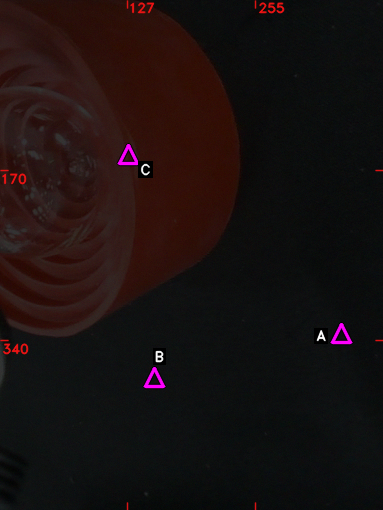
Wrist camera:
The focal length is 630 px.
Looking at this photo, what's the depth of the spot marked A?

186 millimeters.

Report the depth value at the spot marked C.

148 millimeters.

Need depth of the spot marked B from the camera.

240 millimeters.

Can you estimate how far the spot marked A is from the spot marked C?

84 millimeters.

